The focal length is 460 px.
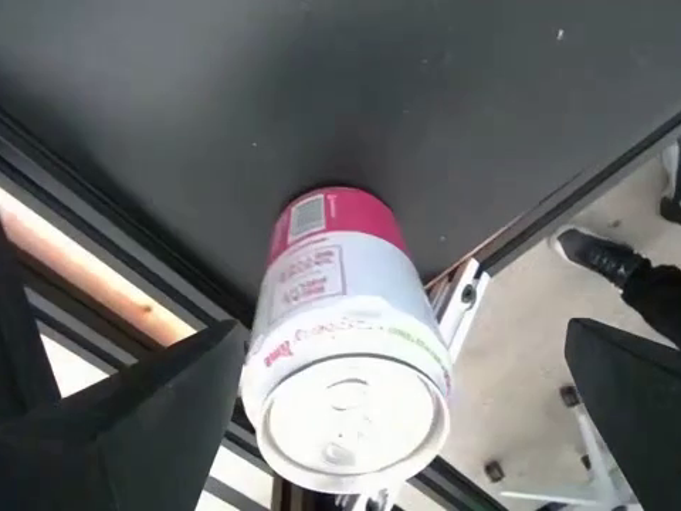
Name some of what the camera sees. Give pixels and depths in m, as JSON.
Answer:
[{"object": "pink can", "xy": [335, 348], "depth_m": 0.131}]

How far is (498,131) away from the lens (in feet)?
0.73

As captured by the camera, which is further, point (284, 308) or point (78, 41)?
point (78, 41)

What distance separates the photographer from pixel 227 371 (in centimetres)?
9.6

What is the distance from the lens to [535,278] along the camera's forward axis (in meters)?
1.29

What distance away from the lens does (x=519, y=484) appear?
1.75 meters

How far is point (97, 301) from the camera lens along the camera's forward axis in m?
0.25

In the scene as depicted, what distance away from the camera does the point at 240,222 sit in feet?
0.80

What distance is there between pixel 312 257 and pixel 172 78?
11.1 cm

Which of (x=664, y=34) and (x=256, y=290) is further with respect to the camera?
(x=256, y=290)

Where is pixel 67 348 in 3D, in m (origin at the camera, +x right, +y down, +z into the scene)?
(-0.153, 0.052, 0.263)

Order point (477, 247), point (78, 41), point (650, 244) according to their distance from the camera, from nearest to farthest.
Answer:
1. point (78, 41)
2. point (477, 247)
3. point (650, 244)

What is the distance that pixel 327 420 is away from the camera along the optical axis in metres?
0.14

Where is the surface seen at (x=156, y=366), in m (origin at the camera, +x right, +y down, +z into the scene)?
(-0.031, 0.019, 0.079)

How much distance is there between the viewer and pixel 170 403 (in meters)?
0.07

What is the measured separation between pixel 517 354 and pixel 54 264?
1390 millimetres

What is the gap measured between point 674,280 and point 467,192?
110.7cm

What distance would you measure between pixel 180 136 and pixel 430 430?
0.17 m
